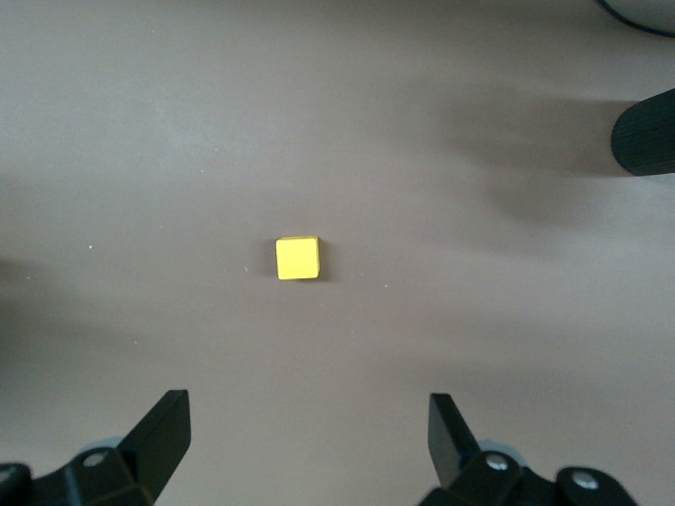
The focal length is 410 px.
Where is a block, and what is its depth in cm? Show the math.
Pixel: (297, 258)
Edge pixels: (275, 258), (320, 258)
Span in pixels = 320 - 275 = 45 px
Actual span ≈ 5.5 cm
Depth = focal length × actual span / span in pixels = 410 × 5.5 / 45 = 50.1 cm
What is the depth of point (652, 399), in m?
0.56
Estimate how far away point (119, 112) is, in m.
0.54
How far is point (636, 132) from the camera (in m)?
0.47
